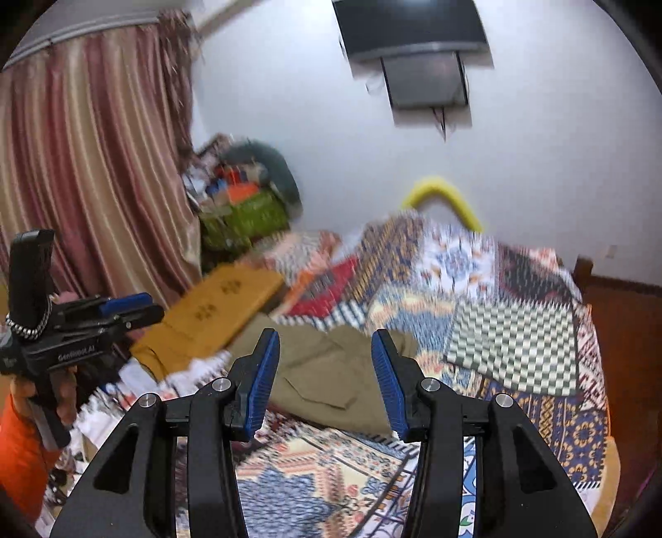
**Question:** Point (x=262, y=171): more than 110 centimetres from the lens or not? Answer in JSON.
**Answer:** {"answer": true}

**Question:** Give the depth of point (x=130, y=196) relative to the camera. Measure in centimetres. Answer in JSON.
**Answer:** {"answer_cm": 121.6}

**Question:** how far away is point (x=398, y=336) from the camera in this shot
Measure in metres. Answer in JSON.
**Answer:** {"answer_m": 0.375}

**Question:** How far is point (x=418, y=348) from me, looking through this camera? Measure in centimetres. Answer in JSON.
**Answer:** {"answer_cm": 38.2}

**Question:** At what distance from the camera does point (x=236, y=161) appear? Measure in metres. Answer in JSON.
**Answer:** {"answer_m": 1.499}

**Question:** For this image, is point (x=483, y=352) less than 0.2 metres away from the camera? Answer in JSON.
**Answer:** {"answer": false}

